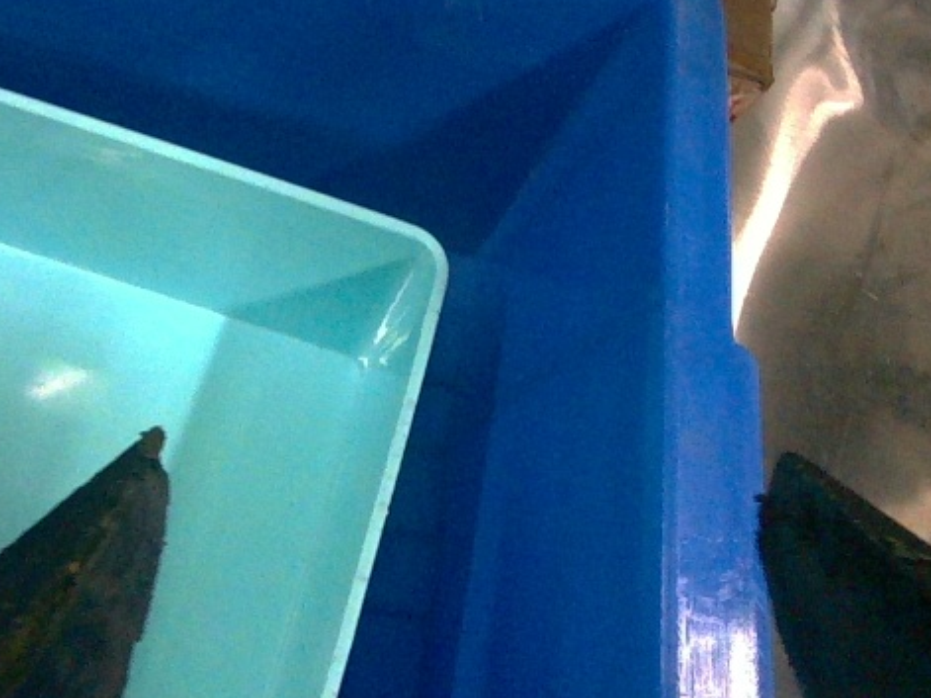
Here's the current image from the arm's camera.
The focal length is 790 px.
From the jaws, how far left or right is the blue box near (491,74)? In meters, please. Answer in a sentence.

Laterally, the blue box near (491,74) lies away from the gripper tips by 0.020 m to the right.

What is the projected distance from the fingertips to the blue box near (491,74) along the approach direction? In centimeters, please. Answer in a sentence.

The approach depth from the fingertips to the blue box near (491,74) is about 17.0 cm.

